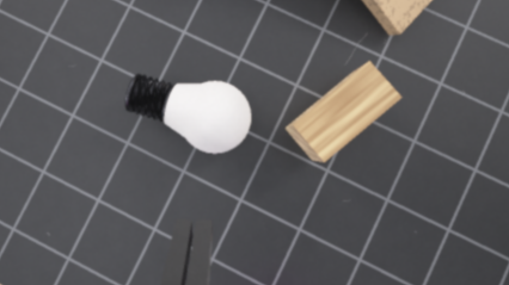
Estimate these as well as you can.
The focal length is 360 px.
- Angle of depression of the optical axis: 88 degrees
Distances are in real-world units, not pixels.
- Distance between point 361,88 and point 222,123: 83 millimeters
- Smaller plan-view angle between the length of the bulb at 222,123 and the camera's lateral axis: 17 degrees
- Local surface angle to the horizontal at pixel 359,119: 0 degrees
